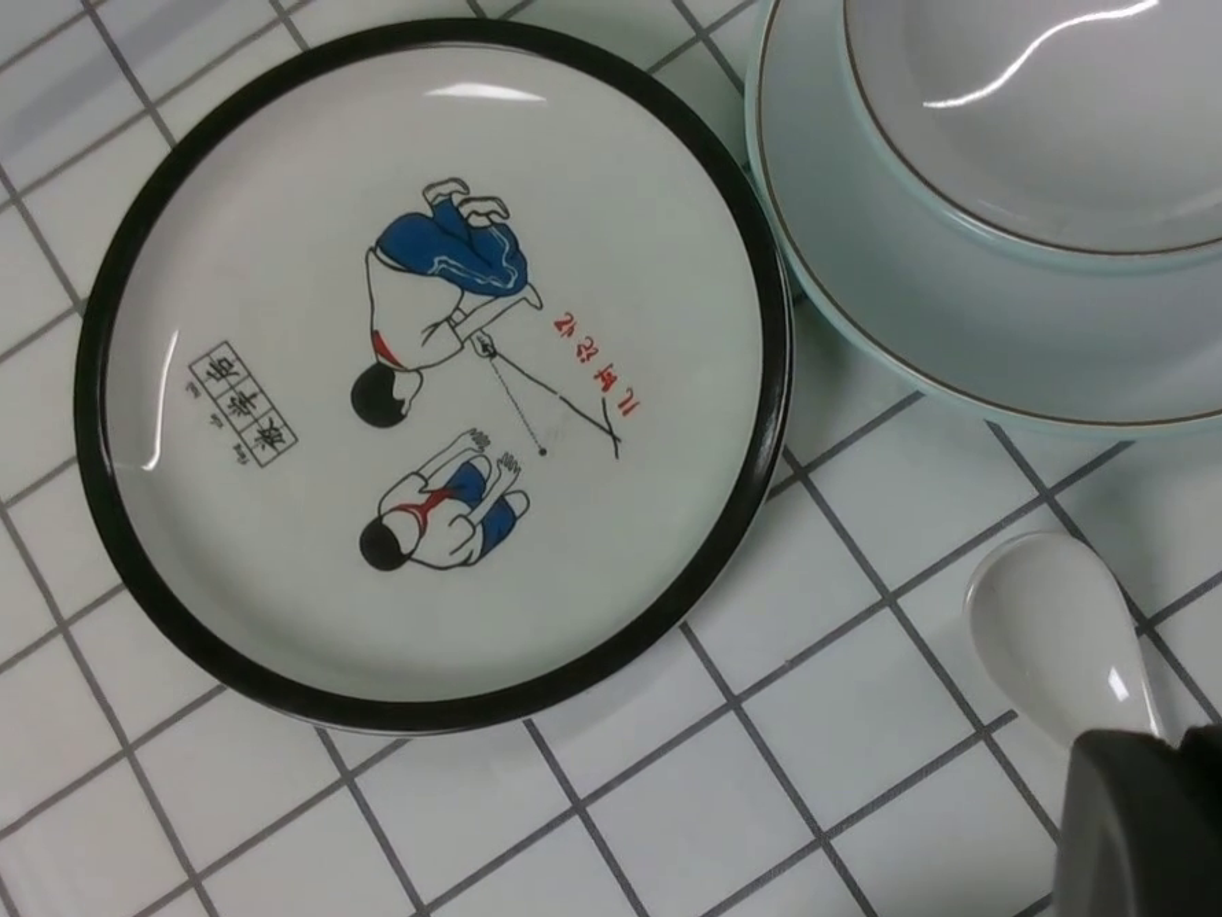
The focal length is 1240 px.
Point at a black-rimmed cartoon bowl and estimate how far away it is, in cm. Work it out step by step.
Pixel: (431, 375)
Edge pixels: (82, 339), (784, 413)
Apparent size = sqrt((784 - 82)^2 + (413 - 339)^2) = 706 px
Real size ≈ 18.5 cm
Depth = focal length * real size / apparent size = 1240 * 18.5 / 706 = 32.5 cm
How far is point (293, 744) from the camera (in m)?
0.325
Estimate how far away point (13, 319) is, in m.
0.355
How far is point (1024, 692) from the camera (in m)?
0.293
